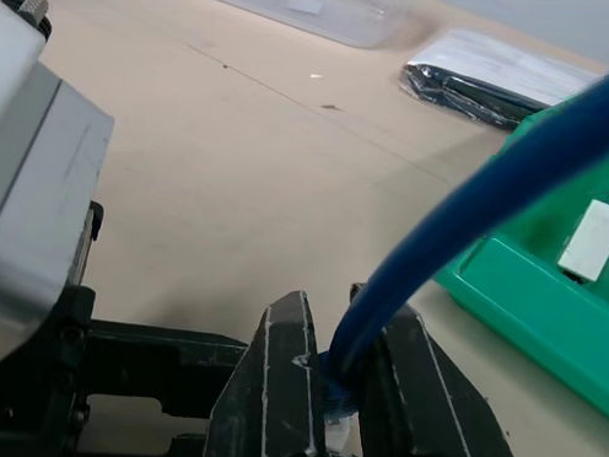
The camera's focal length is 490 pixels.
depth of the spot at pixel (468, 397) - 0.07 meters
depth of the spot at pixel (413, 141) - 0.31 meters
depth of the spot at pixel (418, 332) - 0.07 meters
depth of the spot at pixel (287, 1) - 0.42 meters
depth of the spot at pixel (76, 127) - 0.09 meters
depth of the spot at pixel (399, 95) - 0.36 meters
